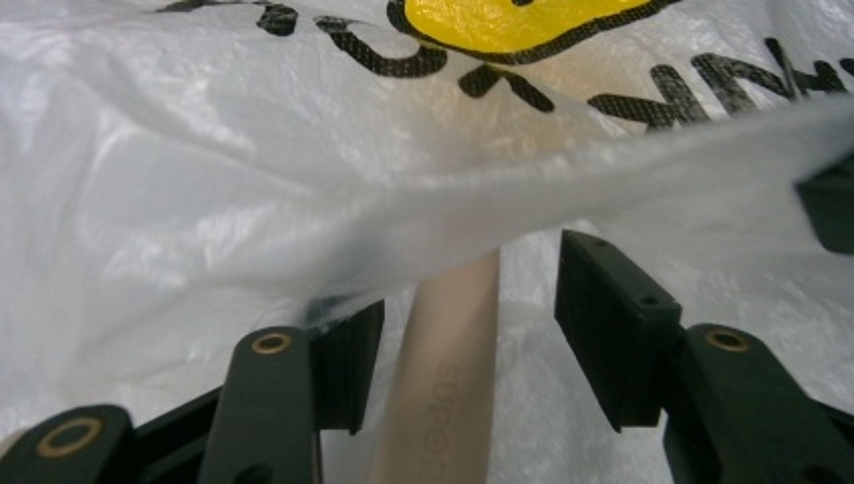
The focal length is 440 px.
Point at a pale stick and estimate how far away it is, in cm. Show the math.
Location: (444, 384)
Edge pixels: (398, 364), (494, 371)
Apparent size = √((494 - 398)² + (371 - 364)²) = 96 px
True size ≈ 1.8 cm
Distance = focal length · true size / apparent size = 440 · 1.8 / 96 = 8.2 cm
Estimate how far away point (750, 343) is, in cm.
6.5
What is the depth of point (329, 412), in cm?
7.6
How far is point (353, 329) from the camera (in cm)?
7.9
